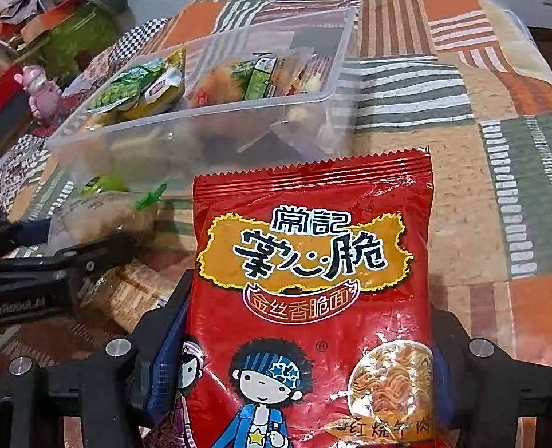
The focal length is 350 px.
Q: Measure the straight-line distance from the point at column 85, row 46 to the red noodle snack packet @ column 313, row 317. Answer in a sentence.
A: The actual distance between the point at column 85, row 46 and the red noodle snack packet @ column 313, row 317 is close to 183.1 cm.
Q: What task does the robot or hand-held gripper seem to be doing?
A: It seems to be moving a packaged snack into or out of the clear plastic box.
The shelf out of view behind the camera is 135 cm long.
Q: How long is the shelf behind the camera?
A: 135 cm
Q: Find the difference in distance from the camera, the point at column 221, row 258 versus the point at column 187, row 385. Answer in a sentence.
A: With the point at column 187, row 385 set to zero depth, the point at column 221, row 258 sits at 2.1 cm.
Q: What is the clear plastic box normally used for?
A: Storing or holding things
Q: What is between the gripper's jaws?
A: A red snack packet
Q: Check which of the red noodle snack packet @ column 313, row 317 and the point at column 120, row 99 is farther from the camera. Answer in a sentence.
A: Of the red noodle snack packet @ column 313, row 317 and the point at column 120, row 99, the camera is farther from the point at column 120, row 99.
